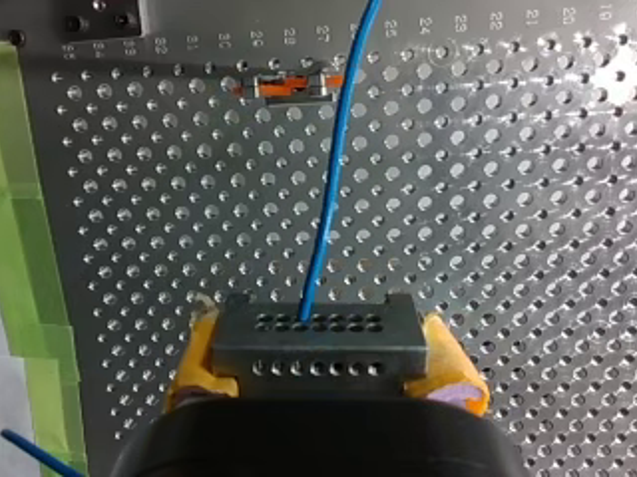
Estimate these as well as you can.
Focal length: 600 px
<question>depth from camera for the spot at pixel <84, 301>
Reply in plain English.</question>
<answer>Close to 42.2 centimeters.</answer>
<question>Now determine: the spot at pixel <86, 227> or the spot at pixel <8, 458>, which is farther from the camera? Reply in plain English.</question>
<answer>The spot at pixel <8, 458> is more distant.</answer>
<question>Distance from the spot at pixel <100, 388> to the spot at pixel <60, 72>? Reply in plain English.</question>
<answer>Around 22.4 centimeters, point to point.</answer>
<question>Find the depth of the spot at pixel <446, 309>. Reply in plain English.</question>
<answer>It's about 39.9 centimeters away.</answer>
